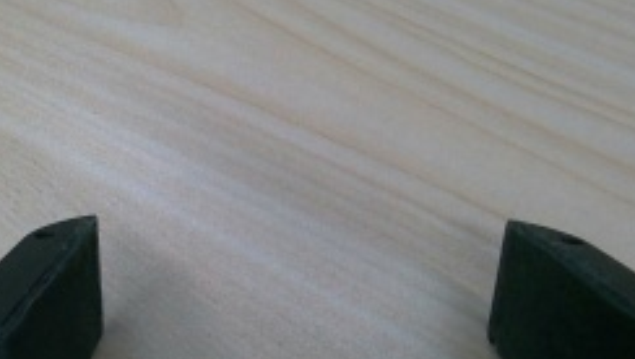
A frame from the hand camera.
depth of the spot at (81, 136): 12 cm
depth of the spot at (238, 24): 15 cm
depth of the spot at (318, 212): 12 cm
